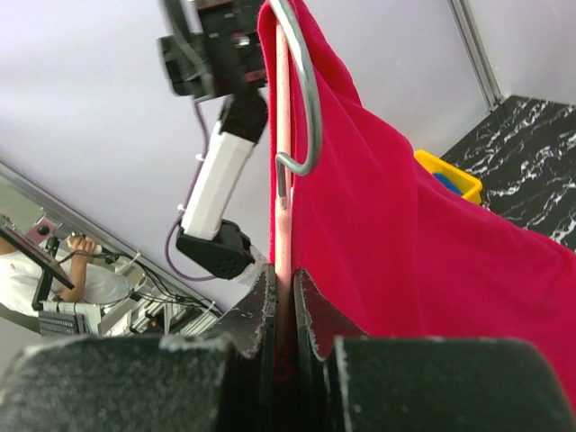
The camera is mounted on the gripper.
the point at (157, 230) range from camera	35.5 in
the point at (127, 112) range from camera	29.9 in
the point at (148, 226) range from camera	35.0 in
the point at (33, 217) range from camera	30.9 in
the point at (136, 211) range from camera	33.9 in
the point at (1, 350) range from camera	90.2 in
